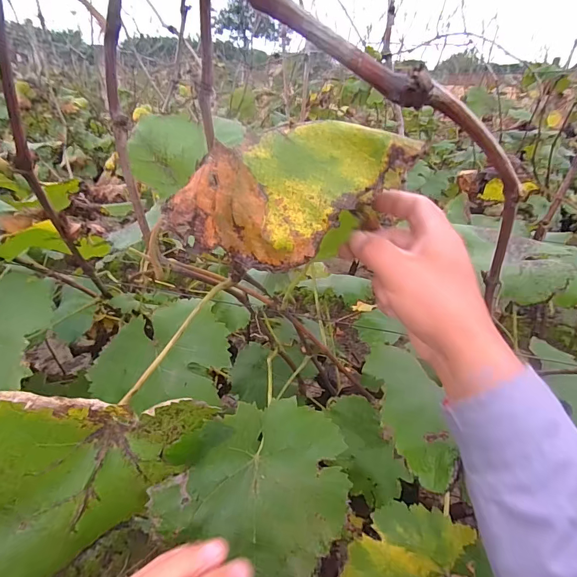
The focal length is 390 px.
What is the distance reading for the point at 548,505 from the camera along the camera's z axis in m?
0.24

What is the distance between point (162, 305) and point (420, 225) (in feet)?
1.42

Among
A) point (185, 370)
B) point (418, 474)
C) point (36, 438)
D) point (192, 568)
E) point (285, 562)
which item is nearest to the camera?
point (192, 568)

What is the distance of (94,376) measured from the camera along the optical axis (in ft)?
1.91

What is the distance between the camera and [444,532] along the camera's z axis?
1.269 feet

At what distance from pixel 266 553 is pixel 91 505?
6.71 inches

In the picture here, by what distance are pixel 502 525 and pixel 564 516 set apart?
0.126 feet

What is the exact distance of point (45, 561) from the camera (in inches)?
12.99

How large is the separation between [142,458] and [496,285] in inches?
14.63

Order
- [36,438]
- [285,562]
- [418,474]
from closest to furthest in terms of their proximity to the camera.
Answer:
1. [36,438]
2. [418,474]
3. [285,562]

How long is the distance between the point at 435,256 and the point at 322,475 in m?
0.25

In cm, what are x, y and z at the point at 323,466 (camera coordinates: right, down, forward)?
(3.6, 18.2, 39.8)

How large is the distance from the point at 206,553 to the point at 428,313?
0.688 ft

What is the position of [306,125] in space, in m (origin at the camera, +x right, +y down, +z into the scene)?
(0.014, -0.124, 0.297)

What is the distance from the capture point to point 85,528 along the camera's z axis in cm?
34.5

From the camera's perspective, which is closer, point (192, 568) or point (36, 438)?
point (192, 568)

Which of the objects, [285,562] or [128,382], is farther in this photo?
[128,382]

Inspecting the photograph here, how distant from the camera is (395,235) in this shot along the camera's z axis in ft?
1.09

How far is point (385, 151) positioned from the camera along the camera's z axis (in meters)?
0.28

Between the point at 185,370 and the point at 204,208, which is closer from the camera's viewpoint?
the point at 204,208

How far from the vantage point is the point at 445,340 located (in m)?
0.27

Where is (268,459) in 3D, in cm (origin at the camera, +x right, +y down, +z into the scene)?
(-2.1, 18.0, 40.8)

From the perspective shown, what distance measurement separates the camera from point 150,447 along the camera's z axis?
0.35 m
